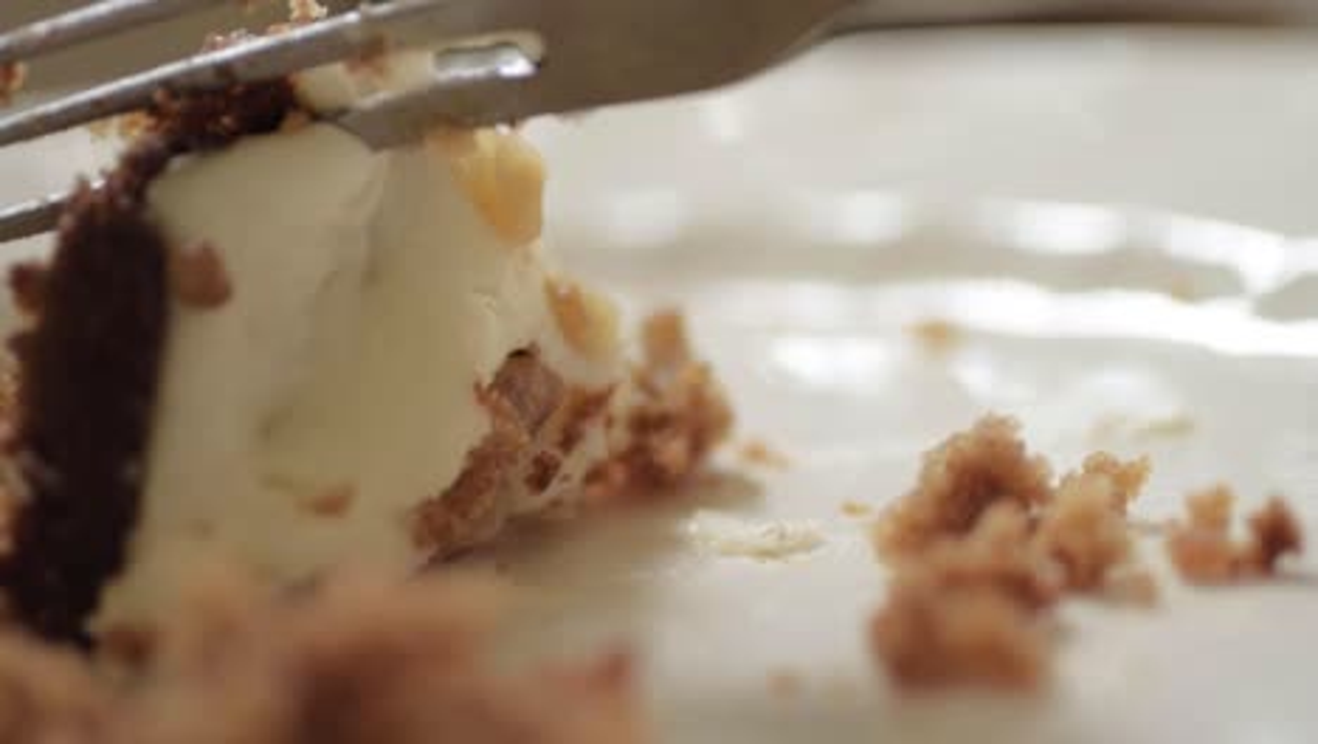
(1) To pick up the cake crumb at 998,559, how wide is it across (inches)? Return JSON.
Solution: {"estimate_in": 0.5}
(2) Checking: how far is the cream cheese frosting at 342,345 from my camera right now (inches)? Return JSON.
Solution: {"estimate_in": 5.6}
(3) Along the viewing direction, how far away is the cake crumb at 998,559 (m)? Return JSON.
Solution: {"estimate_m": 0.132}
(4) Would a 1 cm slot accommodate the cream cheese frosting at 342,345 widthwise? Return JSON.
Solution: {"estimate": false}
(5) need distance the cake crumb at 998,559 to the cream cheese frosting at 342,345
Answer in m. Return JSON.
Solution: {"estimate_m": 0.031}
